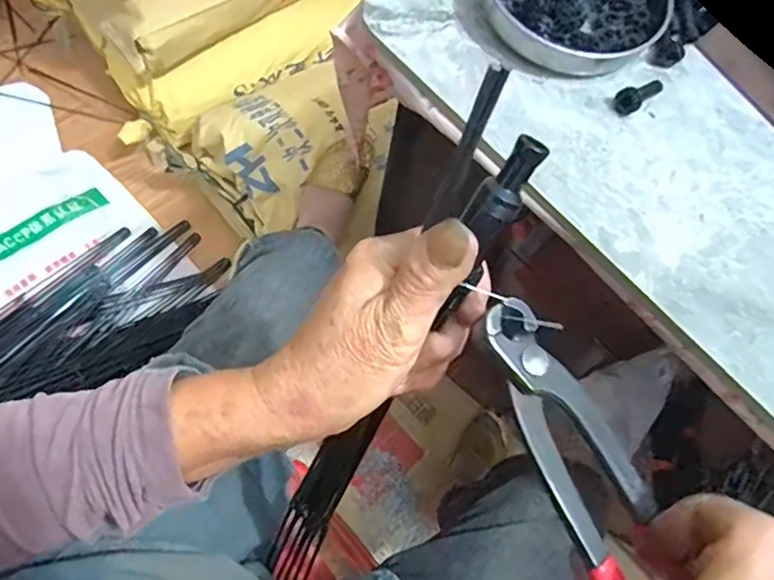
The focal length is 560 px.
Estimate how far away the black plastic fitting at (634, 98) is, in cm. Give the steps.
Edge pixels: (613, 109), (660, 81)
Physical size ≈ 3.9 cm
Size in pixels = √((660 − 613)² + (109 − 81)²) = 55 px
Distance = focal length × physical size / size in pixels = 560 × 3.9 / 55 = 39.7 cm
